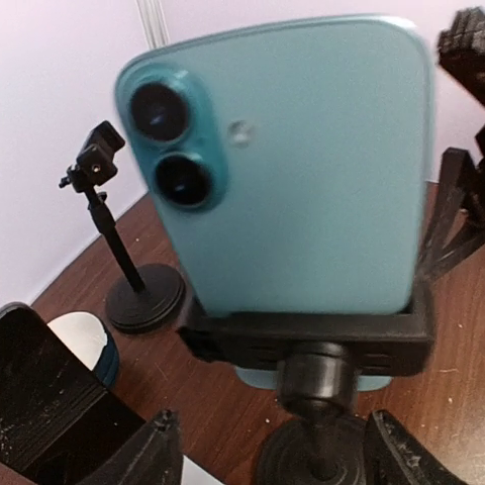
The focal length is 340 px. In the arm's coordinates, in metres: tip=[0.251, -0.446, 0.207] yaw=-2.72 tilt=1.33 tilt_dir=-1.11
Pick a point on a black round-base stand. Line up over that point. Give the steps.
Black round-base stand: pixel (284, 464)
Where the gripper would land: below the picture
Error right in the picture ≈ -0.021 m
Error up in the picture ≈ 0.044 m
Picture right, in the arm's axes = (cos(yaw), sin(yaw)) = (cos(-2.72), sin(-2.72)) = (-0.912, -0.409)
Picture up, in the arm's axes = (-sin(yaw), cos(yaw)) = (0.409, -0.912)
Move = error right * picture right + error up * picture up = -0.021 * (-0.912, -0.409) + 0.044 * (0.409, -0.912) = (0.037, -0.032) m
Target = tip + move = (0.251, -0.446) + (0.037, -0.032) = (0.288, -0.478) m
Length of the move = sqrt(0.037^2 + (-0.032)^2) = 0.049 m
Lined up before moving (within 0.02 m)? 0.049 >= 0.02, so no
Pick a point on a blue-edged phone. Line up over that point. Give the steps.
Blue-edged phone: pixel (279, 136)
Where the gripper would land: below the picture
Error right in the picture ≈ 0.013 m
Error up in the picture ≈ 0.029 m
Picture right, in the arm's axes = (cos(yaw), sin(yaw)) = (cos(-2.72), sin(-2.72)) = (-0.912, -0.409)
Picture up, in the arm's axes = (-sin(yaw), cos(yaw)) = (0.409, -0.912)
Move = error right * picture right + error up * picture up = 0.013 * (-0.912, -0.409) + 0.029 * (0.409, -0.912) = (0.000, -0.032) m
Target = tip + move = (0.251, -0.446) + (0.000, -0.032) = (0.251, -0.478) m
Length of the move = sqrt(0.000^2 + (-0.032)^2) = 0.032 m
Lined up before moving (within 0.02 m)? 0.032 >= 0.02, so no
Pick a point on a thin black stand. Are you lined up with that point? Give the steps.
Thin black stand: pixel (150, 292)
Where the gripper would land: below the picture
Error right in the picture ≈ -0.183 m
Error up in the picture ≈ 0.250 m
Picture right, in the arm's axes = (cos(yaw), sin(yaw)) = (cos(-2.72), sin(-2.72)) = (-0.912, -0.409)
Picture up, in the arm's axes = (-sin(yaw), cos(yaw)) = (0.409, -0.912)
Move = error right * picture right + error up * picture up = -0.183 * (-0.912, -0.409) + 0.250 * (0.409, -0.912) = (0.269, -0.153) m
Target = tip + move = (0.251, -0.446) + (0.269, -0.153) = (0.520, -0.599) m
Length of the move = sqrt(0.269^2 + (-0.153)^2) = 0.309 m
Lined up (within 0.02 m)? 0.309 >= 0.02, so no
